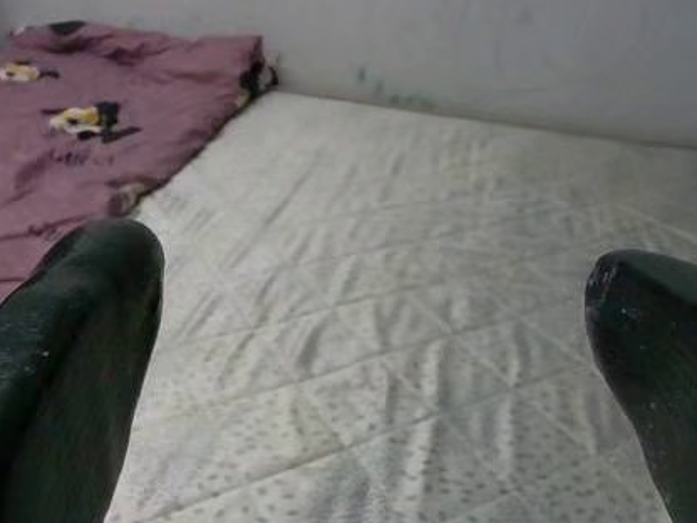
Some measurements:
The estimated depth of the surface at (x=260, y=109) from the camera is 136.2 cm.
Between the surface at (x=136, y=342) and the surface at (x=458, y=198), the nearer to the camera turns out to be the surface at (x=136, y=342).
The depth of the surface at (x=119, y=339) is 8.3 cm.
